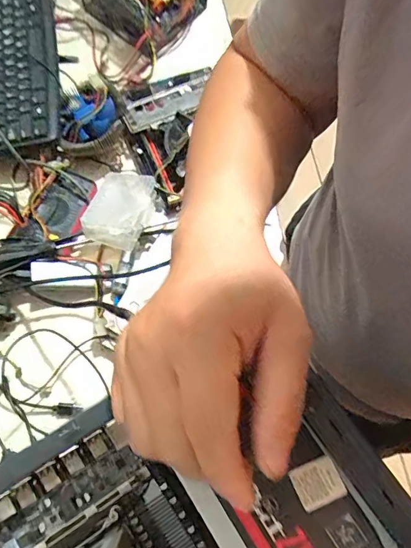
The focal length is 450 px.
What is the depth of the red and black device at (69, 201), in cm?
62.9
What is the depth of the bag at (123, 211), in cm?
61.0
